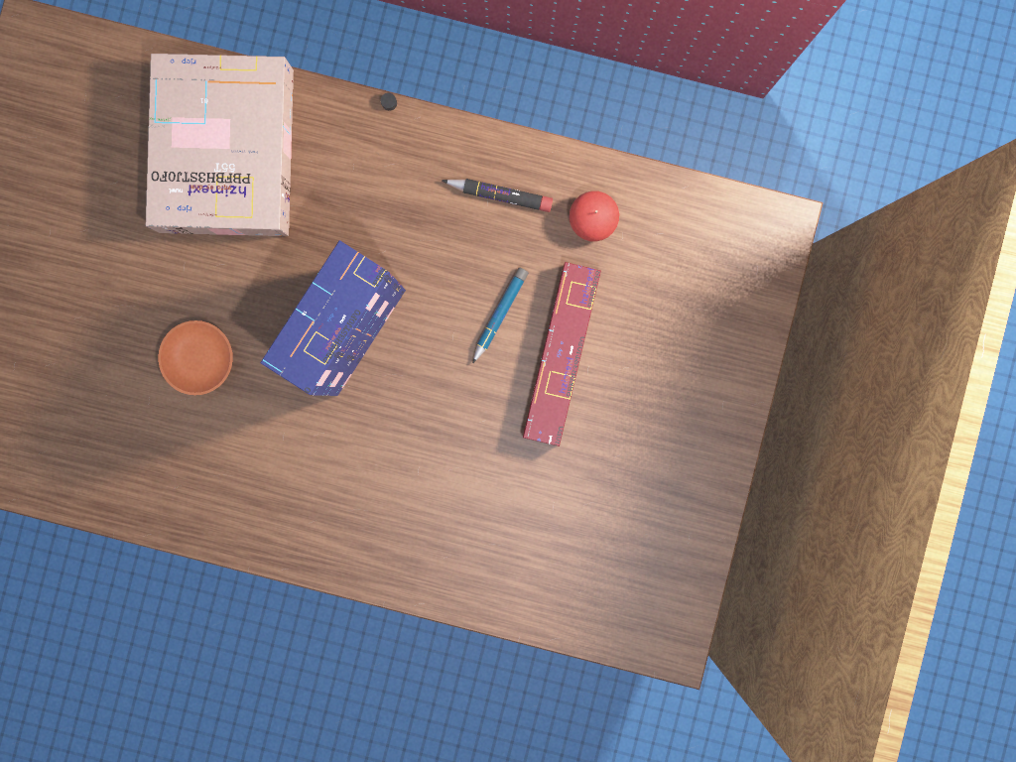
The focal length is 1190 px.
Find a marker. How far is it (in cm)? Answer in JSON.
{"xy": [502, 193], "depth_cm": 142.5}
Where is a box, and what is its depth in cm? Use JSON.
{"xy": [334, 322], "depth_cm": 123.4}
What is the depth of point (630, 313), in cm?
144.0
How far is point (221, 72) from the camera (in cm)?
138.6
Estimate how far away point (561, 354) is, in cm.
140.2
